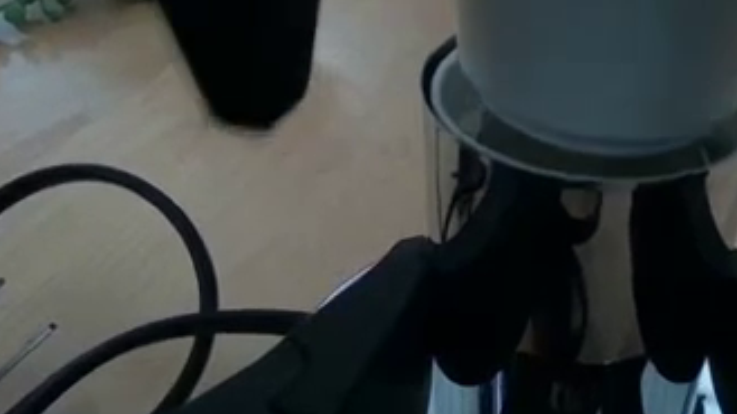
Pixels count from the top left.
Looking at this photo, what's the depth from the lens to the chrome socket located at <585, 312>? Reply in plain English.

8.5 cm, roughly.

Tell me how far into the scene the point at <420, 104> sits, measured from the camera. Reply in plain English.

About 23.2 cm.

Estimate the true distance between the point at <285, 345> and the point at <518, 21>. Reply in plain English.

About 4.0 cm, straight-line.

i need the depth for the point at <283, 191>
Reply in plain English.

Maybe 20.1 cm.

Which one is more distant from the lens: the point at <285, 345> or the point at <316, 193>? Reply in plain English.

The point at <316, 193>, I'd say.

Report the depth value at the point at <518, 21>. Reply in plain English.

Approximately 7.0 cm.

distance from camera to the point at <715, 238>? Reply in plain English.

Depth: 8.2 cm.

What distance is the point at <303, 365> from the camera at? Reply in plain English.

Roughly 7.2 cm from the viewpoint.

